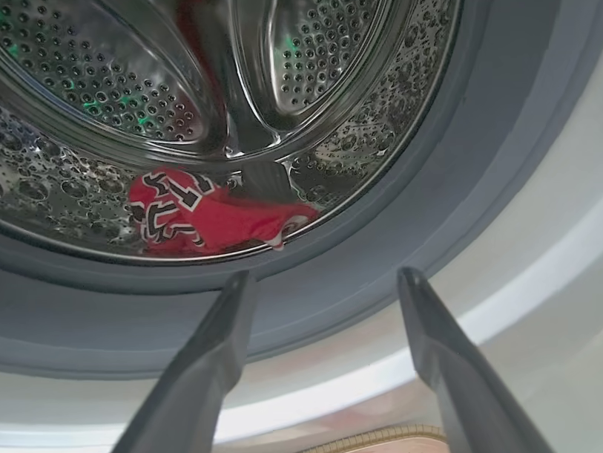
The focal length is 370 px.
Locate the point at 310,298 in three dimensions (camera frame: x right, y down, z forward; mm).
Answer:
(4, 40, 200)

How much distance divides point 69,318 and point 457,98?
0.219 metres

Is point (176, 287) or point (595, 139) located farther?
point (176, 287)

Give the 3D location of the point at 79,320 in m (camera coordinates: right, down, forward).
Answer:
(-0.117, 0.050, 0.196)

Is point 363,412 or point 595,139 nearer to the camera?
point 595,139

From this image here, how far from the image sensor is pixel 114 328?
198mm

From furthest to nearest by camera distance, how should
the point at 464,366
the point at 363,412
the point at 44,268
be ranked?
the point at 363,412, the point at 44,268, the point at 464,366

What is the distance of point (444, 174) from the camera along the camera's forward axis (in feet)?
0.538

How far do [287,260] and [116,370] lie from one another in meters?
0.106

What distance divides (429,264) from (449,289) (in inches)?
1.58

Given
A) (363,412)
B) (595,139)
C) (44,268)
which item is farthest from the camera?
(363,412)

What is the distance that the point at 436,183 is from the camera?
16.9 centimetres

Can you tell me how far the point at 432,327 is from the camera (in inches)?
2.92

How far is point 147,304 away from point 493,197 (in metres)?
0.191

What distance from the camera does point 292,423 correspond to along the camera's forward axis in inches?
9.93

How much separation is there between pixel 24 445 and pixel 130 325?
0.099 metres

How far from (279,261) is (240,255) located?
0.027m

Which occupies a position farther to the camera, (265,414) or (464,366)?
(265,414)

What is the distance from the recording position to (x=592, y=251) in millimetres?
183

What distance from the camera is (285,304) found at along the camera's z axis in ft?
0.670

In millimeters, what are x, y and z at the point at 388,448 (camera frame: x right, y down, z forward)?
(75, 195, 317)

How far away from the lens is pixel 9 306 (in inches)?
7.09

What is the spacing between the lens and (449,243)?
0.548ft
